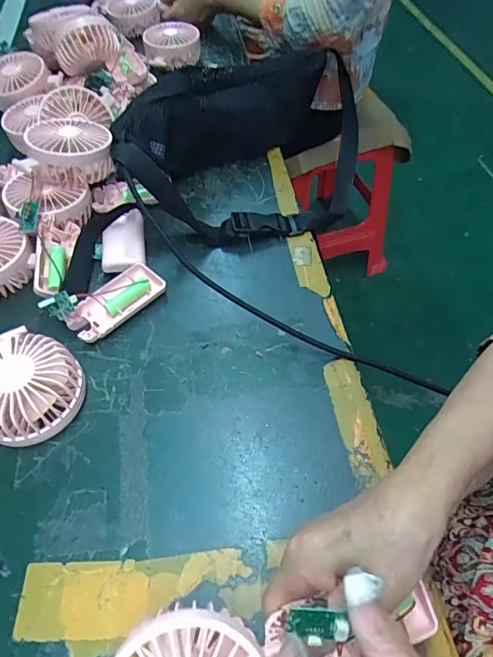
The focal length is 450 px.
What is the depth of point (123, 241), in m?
0.461
